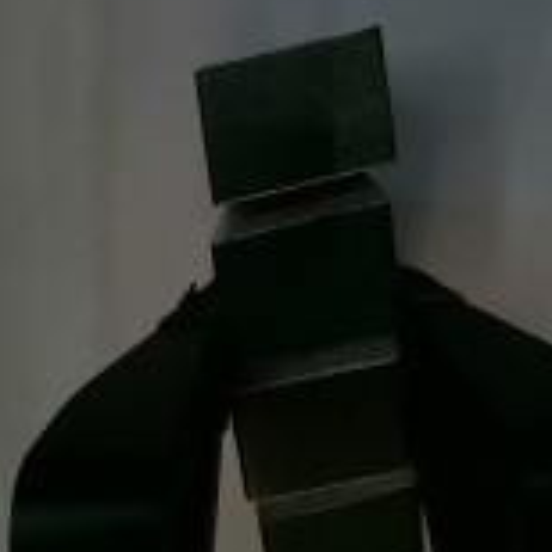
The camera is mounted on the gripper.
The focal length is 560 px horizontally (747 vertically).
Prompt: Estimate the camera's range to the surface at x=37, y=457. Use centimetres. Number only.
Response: 7.5

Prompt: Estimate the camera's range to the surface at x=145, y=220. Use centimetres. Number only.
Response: 17.1

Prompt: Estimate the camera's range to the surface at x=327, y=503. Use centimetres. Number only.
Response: 10.7

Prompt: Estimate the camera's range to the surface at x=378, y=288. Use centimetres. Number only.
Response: 9.9

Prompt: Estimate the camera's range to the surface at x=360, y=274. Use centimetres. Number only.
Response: 9.9

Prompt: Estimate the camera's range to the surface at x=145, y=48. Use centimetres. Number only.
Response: 16.0

